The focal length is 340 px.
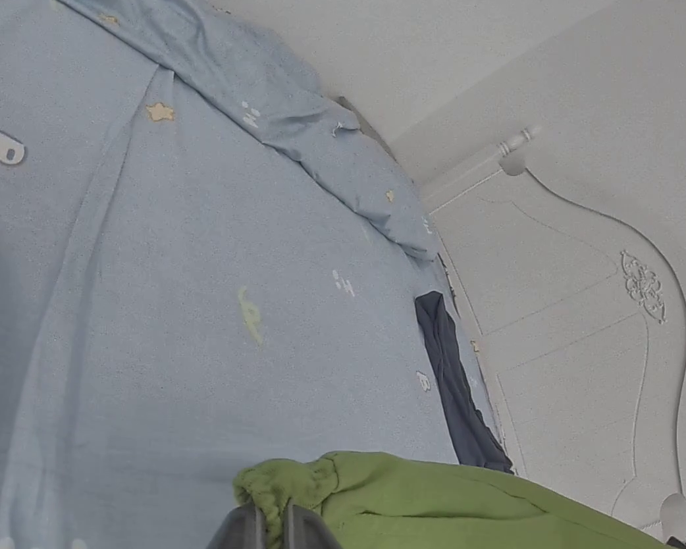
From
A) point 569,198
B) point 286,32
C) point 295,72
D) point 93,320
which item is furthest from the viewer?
point 286,32

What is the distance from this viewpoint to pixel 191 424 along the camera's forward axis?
17.7 centimetres

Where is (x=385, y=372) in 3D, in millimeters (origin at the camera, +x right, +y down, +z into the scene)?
(58, 127, 441)

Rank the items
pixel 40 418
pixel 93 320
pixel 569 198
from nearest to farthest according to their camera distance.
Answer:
pixel 40 418 < pixel 93 320 < pixel 569 198

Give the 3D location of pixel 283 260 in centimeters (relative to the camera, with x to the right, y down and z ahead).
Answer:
(-6.3, -1.6, 36.5)

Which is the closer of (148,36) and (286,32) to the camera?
(148,36)

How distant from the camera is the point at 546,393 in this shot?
34.89 inches

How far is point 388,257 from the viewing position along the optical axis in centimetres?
72.0

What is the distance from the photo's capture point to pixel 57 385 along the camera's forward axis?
0.121 m

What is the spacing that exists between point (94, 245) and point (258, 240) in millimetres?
178

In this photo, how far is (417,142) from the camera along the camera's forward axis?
1.713m

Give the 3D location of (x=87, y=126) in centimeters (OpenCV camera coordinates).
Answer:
(-19.9, -13.1, 22.3)

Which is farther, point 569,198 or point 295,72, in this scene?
point 569,198

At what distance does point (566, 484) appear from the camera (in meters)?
0.745

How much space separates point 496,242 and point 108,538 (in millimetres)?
1267

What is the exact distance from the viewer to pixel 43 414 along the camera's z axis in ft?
0.357

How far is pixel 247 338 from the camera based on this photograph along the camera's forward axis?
25.9 cm

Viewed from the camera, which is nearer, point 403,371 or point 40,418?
point 40,418

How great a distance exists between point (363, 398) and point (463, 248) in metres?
0.997

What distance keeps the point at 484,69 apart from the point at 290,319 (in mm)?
1815

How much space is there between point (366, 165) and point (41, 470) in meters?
0.712

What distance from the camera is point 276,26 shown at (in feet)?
4.031

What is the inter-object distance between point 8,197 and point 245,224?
218mm
